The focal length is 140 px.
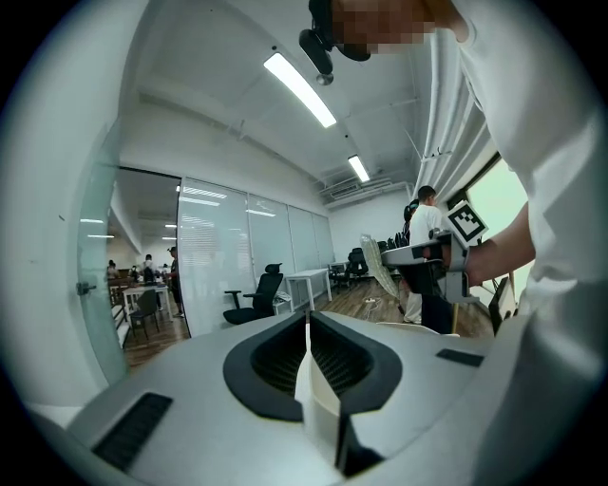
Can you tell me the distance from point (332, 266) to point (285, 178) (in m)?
3.013

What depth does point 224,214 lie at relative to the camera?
2.135m

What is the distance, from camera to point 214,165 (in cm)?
201.1

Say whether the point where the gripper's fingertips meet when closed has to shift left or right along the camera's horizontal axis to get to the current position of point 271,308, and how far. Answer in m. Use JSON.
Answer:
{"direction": "left", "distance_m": 0.476}

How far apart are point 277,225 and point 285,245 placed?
47.6 cm

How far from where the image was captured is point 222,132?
215.1 cm

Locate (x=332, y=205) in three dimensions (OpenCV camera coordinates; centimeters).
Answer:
(92.4, -122.1, 496.7)

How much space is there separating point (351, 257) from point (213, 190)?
3711mm

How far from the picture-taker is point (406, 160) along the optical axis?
3.259 m

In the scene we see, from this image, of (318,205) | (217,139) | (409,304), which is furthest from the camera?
(318,205)

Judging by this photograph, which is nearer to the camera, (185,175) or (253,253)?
(185,175)

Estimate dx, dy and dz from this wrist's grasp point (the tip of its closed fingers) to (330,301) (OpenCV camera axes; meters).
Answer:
(0.545, 1.373, 2.999)

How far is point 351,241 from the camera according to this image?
470.0cm

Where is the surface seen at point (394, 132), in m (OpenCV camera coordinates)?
(1.879, -2.282, 2.316)

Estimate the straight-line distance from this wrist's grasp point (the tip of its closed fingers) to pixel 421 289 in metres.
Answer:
0.241

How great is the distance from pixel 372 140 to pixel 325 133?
1.073 m

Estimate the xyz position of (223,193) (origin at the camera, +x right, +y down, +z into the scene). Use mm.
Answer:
(-1392, -788, 2159)

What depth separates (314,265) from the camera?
3949 mm

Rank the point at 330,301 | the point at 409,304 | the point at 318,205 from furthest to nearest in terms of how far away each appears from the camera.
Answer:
1. the point at 318,205
2. the point at 330,301
3. the point at 409,304

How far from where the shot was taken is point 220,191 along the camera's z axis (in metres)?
2.117

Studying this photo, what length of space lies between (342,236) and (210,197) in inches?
161.19

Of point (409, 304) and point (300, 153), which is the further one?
point (300, 153)

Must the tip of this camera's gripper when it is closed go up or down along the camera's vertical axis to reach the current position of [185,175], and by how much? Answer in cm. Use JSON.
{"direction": "up", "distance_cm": 100.1}

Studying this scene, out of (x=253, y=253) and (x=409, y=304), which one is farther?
(x=253, y=253)

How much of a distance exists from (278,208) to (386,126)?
290.4 centimetres

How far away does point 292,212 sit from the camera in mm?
3577

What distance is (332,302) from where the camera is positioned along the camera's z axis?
302.3 cm
